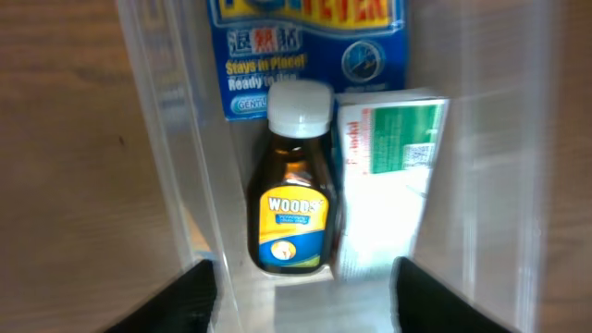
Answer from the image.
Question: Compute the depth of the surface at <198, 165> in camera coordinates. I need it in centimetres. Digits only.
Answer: 20.2

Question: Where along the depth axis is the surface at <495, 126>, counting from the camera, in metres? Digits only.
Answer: 0.209

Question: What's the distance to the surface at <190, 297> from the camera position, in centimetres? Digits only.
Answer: 7.2

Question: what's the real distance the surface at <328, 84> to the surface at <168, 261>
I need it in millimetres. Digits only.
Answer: 166

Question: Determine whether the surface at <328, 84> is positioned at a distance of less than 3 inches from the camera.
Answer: Nope.

